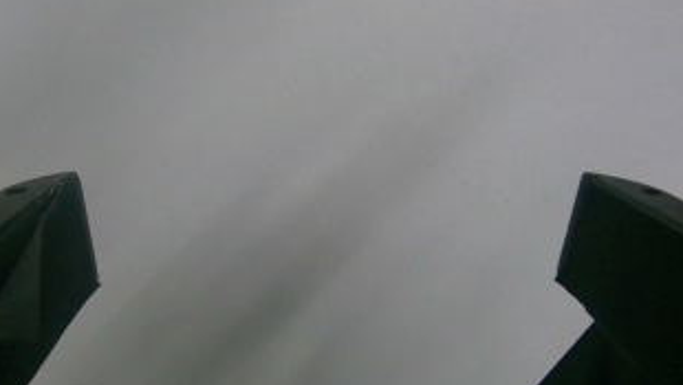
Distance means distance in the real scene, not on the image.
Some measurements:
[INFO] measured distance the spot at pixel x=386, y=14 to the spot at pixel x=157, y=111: 7.6 cm
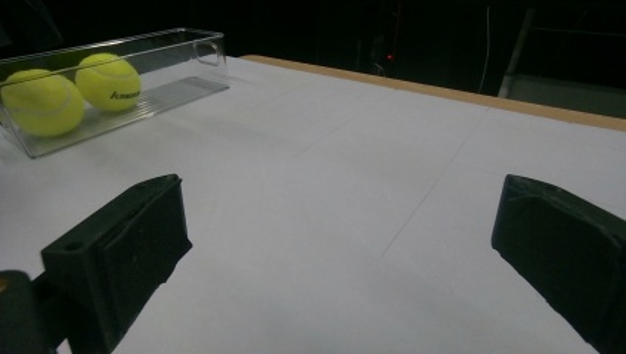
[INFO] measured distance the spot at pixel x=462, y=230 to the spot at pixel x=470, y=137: 14.3 cm
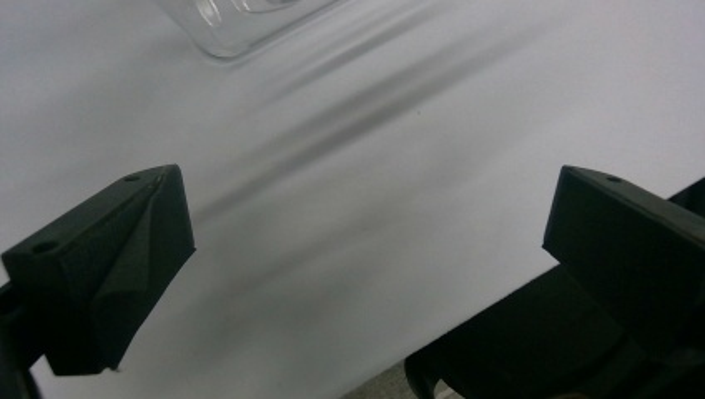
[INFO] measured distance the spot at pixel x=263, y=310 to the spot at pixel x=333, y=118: 7.1 cm
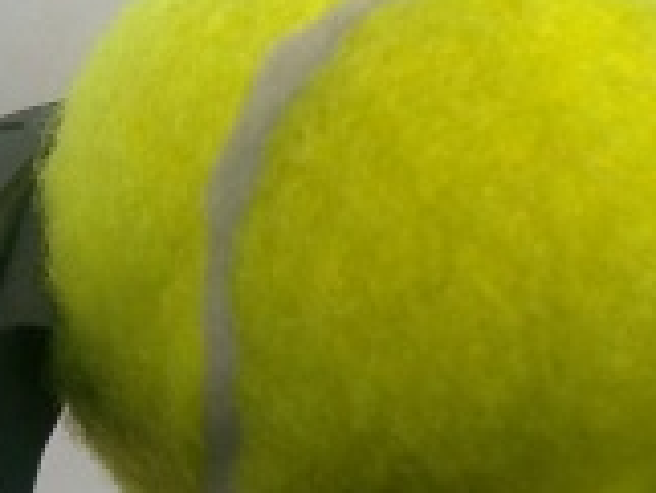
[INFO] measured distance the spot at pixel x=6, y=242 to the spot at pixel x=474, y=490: 5.0 cm
